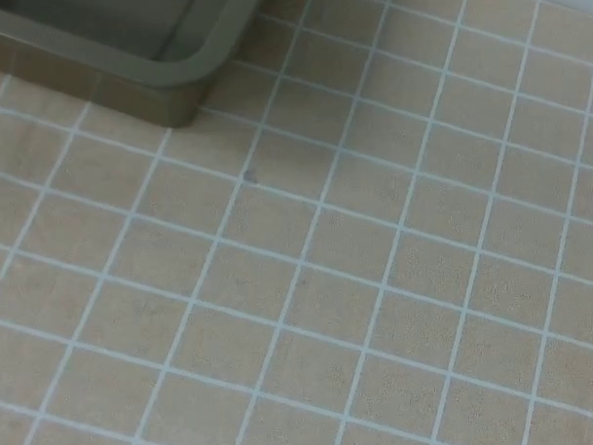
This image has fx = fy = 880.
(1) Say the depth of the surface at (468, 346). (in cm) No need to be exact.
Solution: It's 48 cm away.
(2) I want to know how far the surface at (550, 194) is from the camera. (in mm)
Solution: Around 525 mm.
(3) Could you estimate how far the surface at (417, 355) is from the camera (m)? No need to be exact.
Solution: It's about 0.47 m away.
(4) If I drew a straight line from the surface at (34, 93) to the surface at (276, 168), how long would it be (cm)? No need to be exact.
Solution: I get 14 cm.
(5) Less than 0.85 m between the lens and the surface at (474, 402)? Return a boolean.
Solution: true
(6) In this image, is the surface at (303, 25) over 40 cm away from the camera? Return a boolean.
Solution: true
